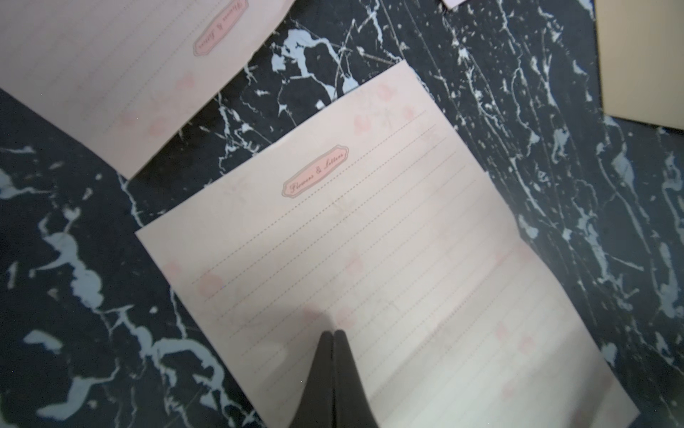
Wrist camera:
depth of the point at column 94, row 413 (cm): 8.1
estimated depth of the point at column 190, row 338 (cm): 8.9
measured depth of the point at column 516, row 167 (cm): 12.7
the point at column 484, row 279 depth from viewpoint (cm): 11.5
